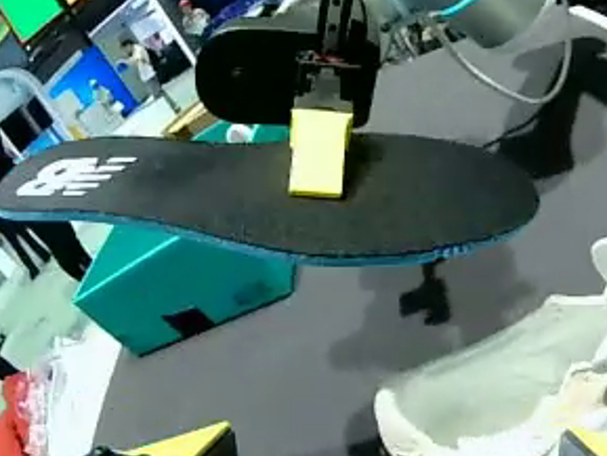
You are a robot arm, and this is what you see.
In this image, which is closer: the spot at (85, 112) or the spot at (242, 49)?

spot at (242, 49)

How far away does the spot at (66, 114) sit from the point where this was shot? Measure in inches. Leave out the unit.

237.2

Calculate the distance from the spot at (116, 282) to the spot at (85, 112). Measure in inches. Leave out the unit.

263.2

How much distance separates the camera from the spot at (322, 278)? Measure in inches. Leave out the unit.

20.6

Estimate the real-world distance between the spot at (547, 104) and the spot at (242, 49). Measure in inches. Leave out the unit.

18.9

